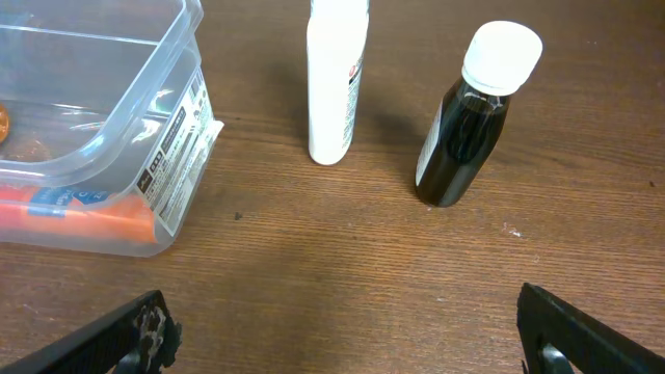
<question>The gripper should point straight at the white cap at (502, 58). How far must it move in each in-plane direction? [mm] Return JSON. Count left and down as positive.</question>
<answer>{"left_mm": -76, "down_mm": -61}</answer>
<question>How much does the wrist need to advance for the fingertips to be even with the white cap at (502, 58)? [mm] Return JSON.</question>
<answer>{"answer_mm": 88}</answer>
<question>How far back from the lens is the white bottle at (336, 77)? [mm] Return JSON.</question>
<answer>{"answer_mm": 183}</answer>
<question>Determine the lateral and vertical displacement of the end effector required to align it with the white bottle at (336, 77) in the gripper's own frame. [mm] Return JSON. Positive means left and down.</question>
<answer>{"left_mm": -3, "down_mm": -49}</answer>
